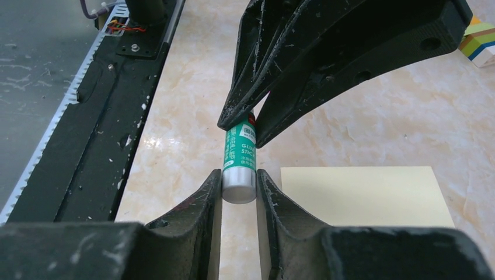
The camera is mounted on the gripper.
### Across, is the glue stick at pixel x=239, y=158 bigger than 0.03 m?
No

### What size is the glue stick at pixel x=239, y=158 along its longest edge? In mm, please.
48

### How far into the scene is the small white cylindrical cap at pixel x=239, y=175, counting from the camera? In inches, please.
5.2

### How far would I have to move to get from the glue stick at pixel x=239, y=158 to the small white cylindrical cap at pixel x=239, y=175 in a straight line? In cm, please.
1.1

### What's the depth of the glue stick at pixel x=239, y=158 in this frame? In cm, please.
14.0

